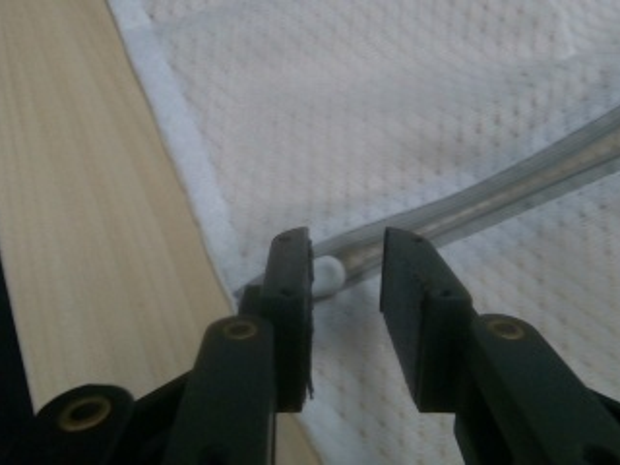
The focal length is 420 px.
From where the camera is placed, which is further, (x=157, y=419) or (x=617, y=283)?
(x=617, y=283)

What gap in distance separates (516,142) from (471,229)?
0.034 metres

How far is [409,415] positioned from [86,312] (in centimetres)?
10.3

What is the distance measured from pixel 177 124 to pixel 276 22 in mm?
53

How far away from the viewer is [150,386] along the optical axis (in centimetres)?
12.6

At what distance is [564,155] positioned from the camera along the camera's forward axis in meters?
0.139

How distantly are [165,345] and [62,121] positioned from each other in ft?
0.286

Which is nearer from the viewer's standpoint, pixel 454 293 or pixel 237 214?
pixel 454 293

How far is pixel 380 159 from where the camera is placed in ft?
0.463

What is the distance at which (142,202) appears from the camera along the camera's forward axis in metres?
0.139

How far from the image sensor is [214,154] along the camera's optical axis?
0.466 feet

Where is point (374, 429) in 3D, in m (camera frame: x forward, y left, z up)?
(0.120, -0.018, -0.056)

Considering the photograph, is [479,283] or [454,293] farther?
[479,283]

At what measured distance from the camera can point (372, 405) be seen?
0.397 feet

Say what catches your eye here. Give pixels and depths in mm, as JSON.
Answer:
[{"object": "zipper strip", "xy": [558, 157], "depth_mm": 139}]

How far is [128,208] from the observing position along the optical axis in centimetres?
13.9

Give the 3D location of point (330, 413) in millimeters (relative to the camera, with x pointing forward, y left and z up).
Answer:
(120, -6, -52)

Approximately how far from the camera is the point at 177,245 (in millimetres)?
136
